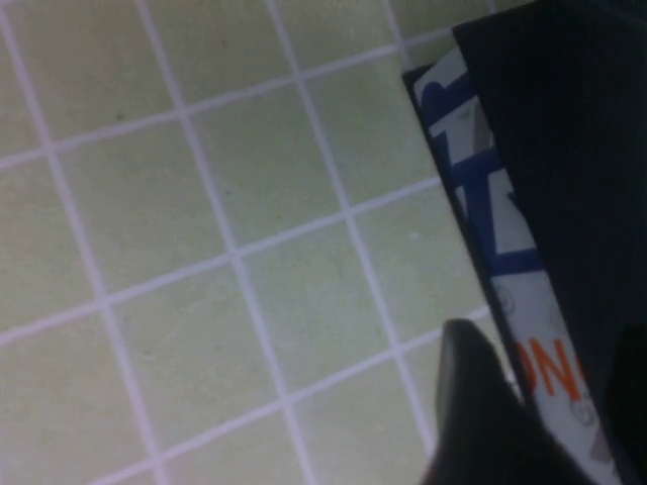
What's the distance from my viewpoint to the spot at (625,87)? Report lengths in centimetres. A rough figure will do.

About 20 cm.

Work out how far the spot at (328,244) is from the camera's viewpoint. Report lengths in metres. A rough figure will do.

The spot at (328,244) sits about 0.20 m away.

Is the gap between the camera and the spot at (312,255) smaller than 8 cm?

No

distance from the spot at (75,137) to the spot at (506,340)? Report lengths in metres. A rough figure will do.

I get 0.15 m.

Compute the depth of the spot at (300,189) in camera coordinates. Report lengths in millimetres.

I'd say 202 mm.

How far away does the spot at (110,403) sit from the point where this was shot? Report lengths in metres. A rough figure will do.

About 0.18 m from the camera.

